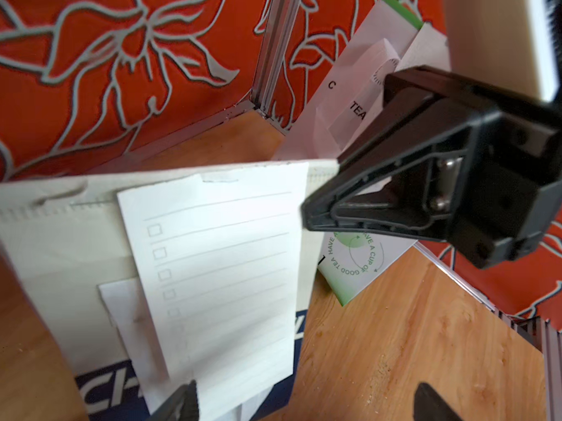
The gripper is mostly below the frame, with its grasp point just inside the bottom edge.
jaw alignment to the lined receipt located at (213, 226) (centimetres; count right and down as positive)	[-3.9, -3.9]
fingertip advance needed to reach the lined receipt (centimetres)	4.7
